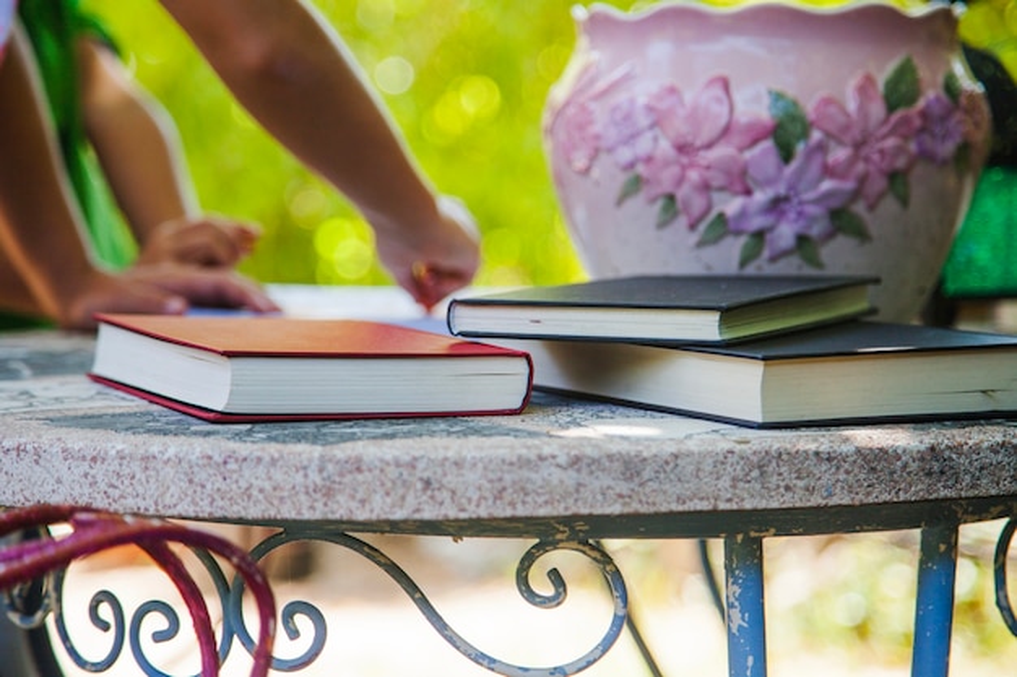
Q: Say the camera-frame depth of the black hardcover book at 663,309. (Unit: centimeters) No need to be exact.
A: Approximately 85 centimeters.
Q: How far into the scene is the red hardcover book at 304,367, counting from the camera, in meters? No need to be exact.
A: Approximately 0.83 meters.
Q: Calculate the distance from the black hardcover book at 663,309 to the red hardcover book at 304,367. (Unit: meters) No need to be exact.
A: Approximately 0.17 meters.
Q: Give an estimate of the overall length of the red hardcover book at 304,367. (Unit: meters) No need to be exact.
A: Approximately 0.20 meters.
